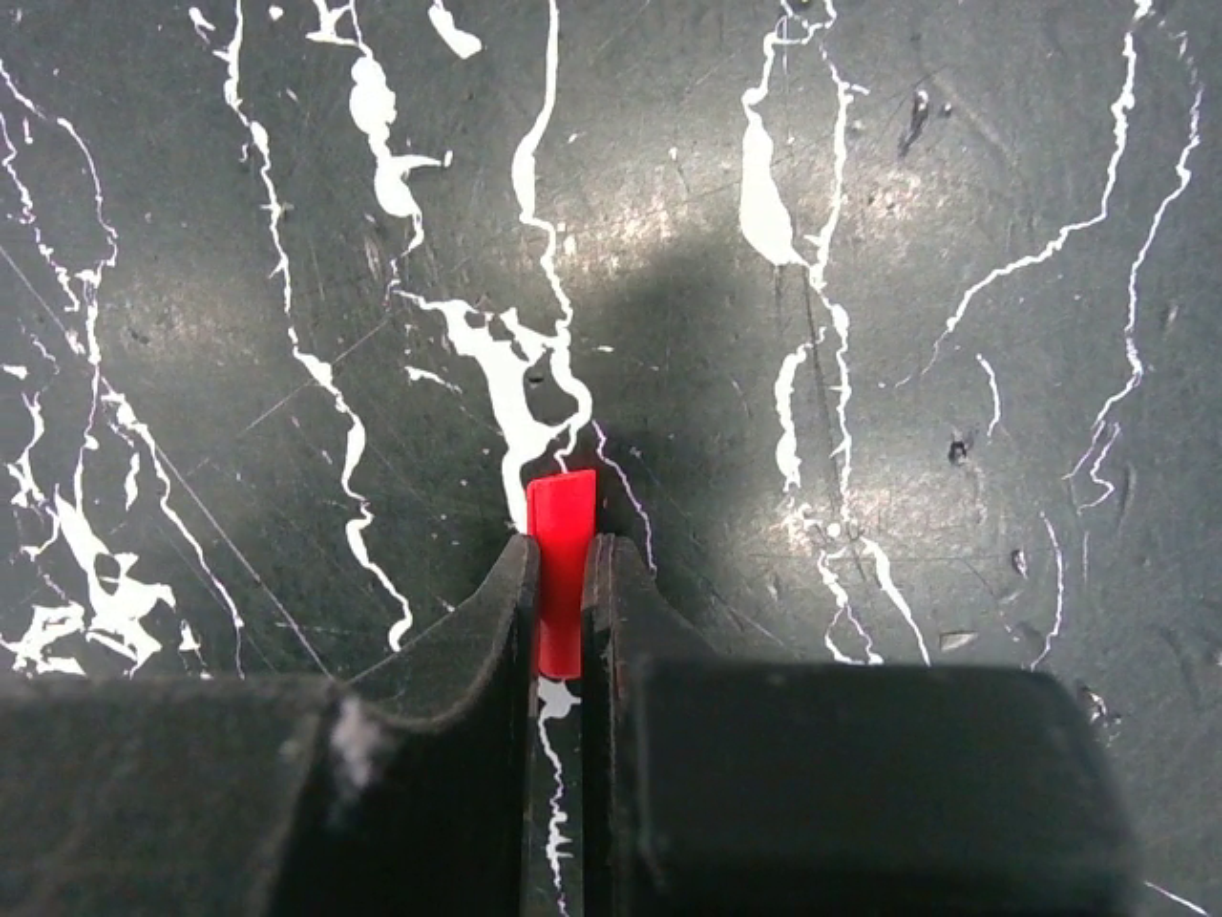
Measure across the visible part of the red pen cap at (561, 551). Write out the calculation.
Physical size: about 4.2 cm
Endpoints: (561, 472), (561, 681)
Size in pixels = 681 - 472 = 209 px
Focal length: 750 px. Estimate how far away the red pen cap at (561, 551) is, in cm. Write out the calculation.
Depth = focal length * physical size / size in pixels = 750 * 4.2 / 209 = 15.1 cm
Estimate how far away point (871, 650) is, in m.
0.15
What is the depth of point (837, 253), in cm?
13.8
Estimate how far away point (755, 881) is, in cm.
2.9
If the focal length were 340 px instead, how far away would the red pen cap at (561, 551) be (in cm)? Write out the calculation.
Depth = focal length * physical size / size in pixels = 340 * 4.2 / 209 = 6.8 cm
